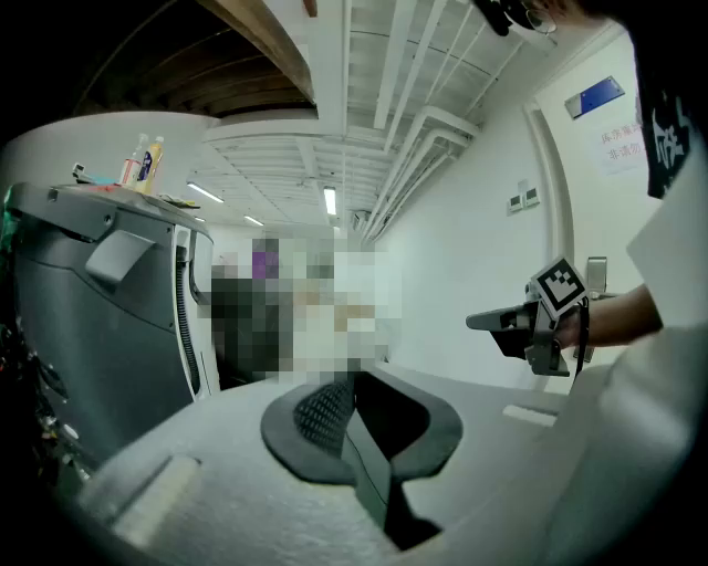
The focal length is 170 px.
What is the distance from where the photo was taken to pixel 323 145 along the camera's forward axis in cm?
190.3

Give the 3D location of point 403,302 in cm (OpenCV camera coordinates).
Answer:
(70.4, 28.9, 223.0)

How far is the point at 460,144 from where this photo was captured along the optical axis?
3.589 ft

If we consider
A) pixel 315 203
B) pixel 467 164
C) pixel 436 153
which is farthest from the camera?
pixel 315 203

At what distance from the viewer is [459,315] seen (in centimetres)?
118.7

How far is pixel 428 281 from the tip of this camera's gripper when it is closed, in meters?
1.80

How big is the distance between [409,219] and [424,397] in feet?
8.96

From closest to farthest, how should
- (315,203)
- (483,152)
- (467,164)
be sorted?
(483,152)
(467,164)
(315,203)

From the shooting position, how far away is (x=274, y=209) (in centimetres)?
434.9

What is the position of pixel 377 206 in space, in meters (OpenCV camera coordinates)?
(0.456, -1.331, 2.789)

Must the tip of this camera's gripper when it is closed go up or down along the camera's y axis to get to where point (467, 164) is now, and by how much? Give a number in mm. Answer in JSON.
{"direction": "up", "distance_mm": 1125}

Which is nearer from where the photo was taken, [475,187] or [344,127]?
[475,187]

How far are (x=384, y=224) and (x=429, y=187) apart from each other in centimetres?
204.6

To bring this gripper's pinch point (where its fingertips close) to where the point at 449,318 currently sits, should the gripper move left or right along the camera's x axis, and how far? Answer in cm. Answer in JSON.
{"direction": "right", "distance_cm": 82.6}

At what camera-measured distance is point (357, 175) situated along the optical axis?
8.111 ft

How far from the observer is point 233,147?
1.85 metres

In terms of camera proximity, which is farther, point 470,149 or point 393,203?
point 393,203

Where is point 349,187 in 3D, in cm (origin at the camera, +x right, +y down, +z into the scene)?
(-5.4, -176.6, 289.4)

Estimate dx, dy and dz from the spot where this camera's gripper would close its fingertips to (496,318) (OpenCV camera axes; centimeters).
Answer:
(19.8, 0.1, 8.3)

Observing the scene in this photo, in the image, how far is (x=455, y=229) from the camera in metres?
1.36

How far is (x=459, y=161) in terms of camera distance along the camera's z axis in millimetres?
1265

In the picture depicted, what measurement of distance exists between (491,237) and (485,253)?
127mm

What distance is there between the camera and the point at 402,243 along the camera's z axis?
102.18 inches

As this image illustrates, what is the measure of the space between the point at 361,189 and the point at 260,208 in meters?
3.18

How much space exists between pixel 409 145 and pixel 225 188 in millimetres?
4160

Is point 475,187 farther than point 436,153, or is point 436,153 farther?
point 436,153

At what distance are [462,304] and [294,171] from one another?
10.320 feet
